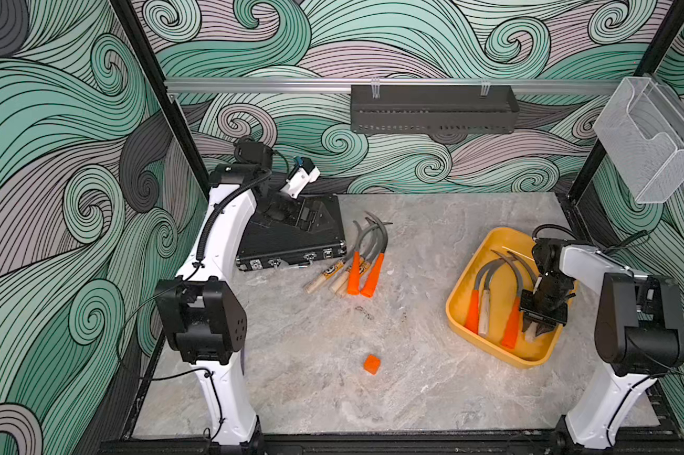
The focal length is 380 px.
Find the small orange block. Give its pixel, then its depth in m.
(370, 365), 0.860 m
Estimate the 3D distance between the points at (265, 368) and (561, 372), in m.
0.68
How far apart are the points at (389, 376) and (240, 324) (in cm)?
43.5
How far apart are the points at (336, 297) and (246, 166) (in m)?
0.47
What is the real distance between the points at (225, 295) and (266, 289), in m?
0.52
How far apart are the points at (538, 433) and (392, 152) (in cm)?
81.1
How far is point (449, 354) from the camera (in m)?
0.90
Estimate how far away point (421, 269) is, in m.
1.06
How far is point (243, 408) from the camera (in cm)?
63.5
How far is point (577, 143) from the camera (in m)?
1.13
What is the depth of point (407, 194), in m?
1.26
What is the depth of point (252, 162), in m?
0.70
